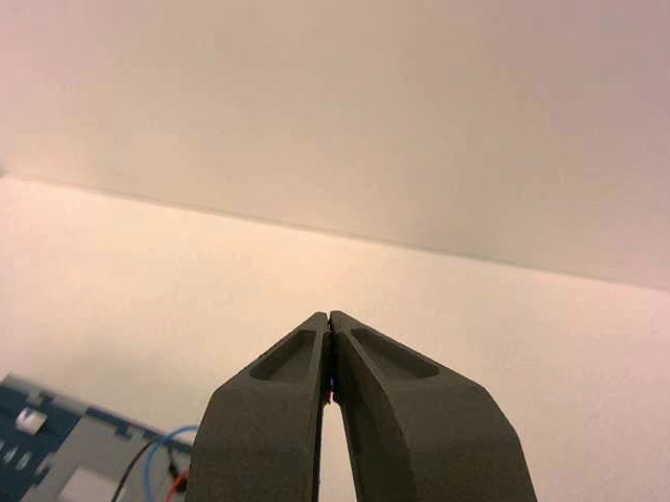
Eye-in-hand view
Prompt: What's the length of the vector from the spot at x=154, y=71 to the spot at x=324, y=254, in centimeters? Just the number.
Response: 34.5

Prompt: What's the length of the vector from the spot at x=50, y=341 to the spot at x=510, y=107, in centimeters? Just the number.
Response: 62.3

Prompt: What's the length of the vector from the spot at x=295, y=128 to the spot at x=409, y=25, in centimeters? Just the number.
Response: 18.9

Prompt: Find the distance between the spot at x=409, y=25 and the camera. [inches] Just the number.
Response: 18.5

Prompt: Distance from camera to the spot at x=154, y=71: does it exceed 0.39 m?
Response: Yes.

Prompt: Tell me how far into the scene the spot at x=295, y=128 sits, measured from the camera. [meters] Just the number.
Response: 0.584

